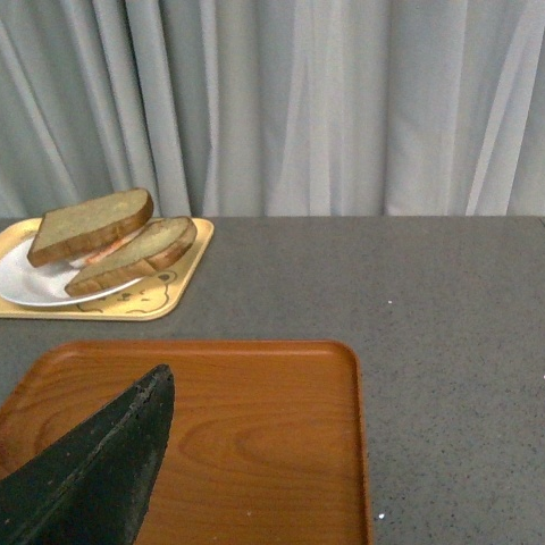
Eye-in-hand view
Am I, at my fingertips, closer than 100 millimeters to the wood tray at (263, 466)? Nope.
